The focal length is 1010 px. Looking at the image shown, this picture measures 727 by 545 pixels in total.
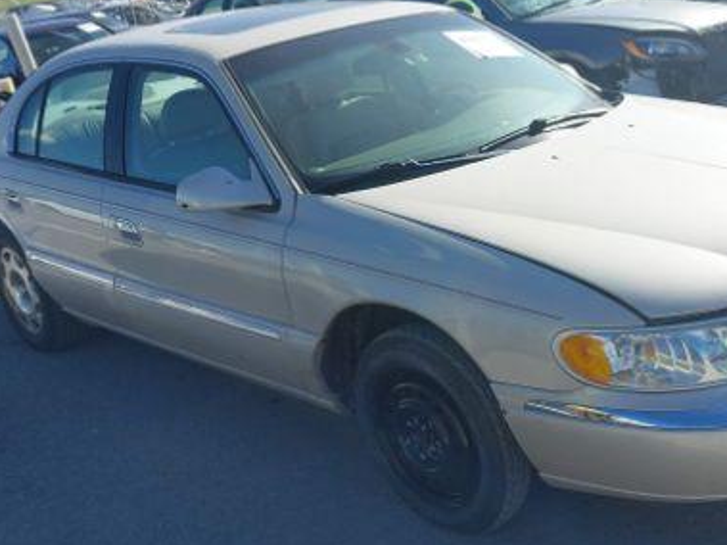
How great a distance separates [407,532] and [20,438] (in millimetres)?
2114

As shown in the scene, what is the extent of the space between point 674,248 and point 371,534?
1.44 metres

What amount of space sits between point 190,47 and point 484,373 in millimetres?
1980

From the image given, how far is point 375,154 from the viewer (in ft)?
12.1

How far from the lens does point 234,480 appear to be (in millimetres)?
3992

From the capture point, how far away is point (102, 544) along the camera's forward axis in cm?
372

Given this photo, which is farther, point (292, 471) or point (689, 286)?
point (292, 471)

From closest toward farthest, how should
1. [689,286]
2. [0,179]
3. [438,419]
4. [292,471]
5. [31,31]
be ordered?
1. [689,286]
2. [438,419]
3. [292,471]
4. [0,179]
5. [31,31]

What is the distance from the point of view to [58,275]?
198 inches

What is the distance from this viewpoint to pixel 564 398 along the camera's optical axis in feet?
9.15

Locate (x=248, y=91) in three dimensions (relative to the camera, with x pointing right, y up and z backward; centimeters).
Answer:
(-42, 67, -383)

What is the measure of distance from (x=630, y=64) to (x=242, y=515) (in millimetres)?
5411

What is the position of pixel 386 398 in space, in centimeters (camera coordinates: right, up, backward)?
(8, -43, -343)

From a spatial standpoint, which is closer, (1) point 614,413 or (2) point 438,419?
(1) point 614,413

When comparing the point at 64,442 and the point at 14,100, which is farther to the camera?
the point at 14,100

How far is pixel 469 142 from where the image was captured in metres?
3.79

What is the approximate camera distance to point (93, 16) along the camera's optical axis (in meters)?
16.6

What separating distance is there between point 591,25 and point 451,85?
4374mm

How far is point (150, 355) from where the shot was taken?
5.40m

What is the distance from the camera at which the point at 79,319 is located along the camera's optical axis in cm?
527

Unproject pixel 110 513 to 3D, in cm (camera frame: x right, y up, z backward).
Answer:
(-96, -92, -392)

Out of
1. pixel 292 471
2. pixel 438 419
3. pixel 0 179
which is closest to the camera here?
pixel 438 419

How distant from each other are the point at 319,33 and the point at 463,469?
192 cm
